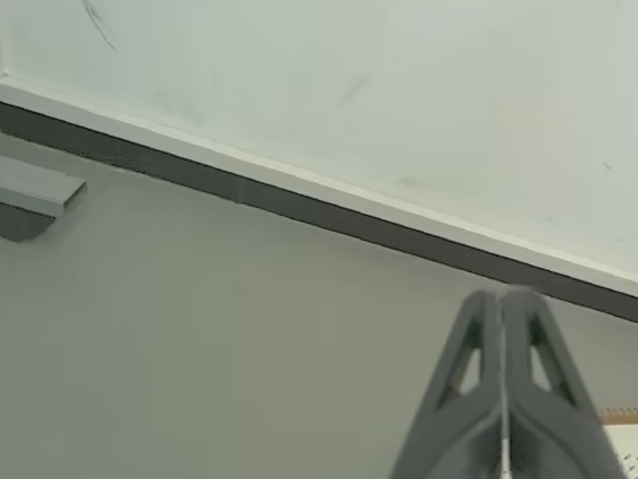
Q: Determine whether pixel column 583, row 248 is positioned farther from the camera than pixel column 240, row 445.
[1] Yes
[2] No
A: 1
Q: Pixel column 301, row 388 is how far from the camera?
[1] 106.1 cm
[2] 23.2 cm
[3] 38.5 cm
[4] 63.9 cm
A: 4
Q: Please report the distance between the lens and pixel column 629, row 300.
[1] 29.8 cm
[2] 47.3 cm
[3] 75.1 cm
A: 3
Q: What depth does the camera see pixel column 199, row 245 at?
[1] 76.5 cm
[2] 161.3 cm
[3] 36.3 cm
A: 1
Q: does pixel column 287, row 465 exceed 87 cm in distance from the camera
[1] No
[2] Yes
A: 1
Q: What distance separates pixel column 559, row 166 from the camera?
[1] 67.0 cm
[2] 113.2 cm
[3] 191.3 cm
A: 1
Q: Calculate the distance from pixel column 583, row 248 to pixel column 287, row 465.
[1] 28.9 cm
[2] 20.2 cm
[3] 41.3 cm
A: 3
